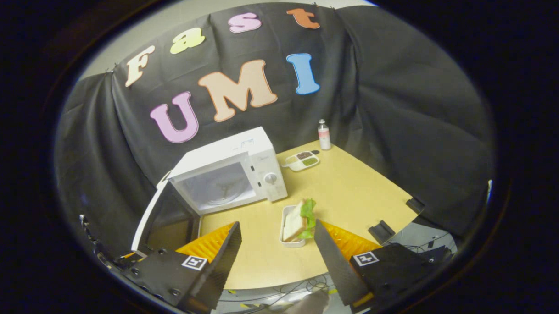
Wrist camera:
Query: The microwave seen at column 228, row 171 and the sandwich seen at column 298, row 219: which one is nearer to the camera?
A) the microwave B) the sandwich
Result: B) the sandwich
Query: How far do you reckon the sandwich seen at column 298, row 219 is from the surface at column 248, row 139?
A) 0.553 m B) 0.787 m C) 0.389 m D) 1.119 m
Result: C) 0.389 m
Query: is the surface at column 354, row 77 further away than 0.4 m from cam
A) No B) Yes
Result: B) Yes
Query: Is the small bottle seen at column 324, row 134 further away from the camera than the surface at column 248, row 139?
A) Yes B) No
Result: A) Yes
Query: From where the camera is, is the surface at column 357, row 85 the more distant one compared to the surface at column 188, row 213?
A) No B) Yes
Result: B) Yes
